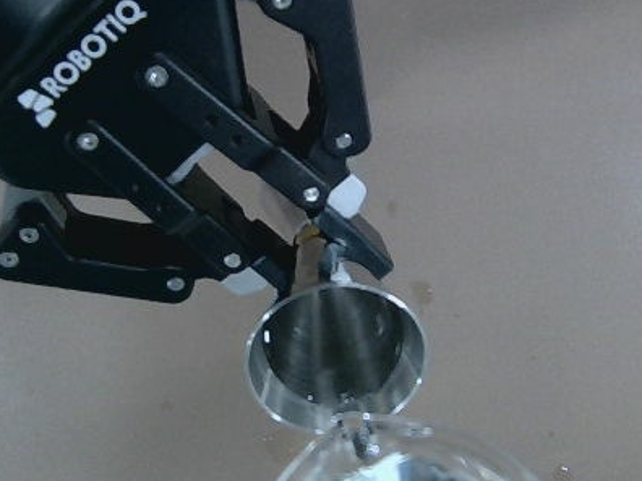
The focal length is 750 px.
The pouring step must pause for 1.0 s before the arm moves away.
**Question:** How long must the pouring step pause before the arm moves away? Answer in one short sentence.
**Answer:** It must pause for 1.0 s.

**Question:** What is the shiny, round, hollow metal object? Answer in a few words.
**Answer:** A metal cup

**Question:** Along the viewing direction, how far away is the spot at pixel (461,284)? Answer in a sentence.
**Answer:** The photo places the spot at pixel (461,284) at a depth of 0.418 m.

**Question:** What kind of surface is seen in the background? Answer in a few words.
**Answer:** A plain brownish-grey surface

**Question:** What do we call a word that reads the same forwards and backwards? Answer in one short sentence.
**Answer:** It is called a palindrome.

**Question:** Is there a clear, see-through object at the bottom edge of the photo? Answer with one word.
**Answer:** Yes

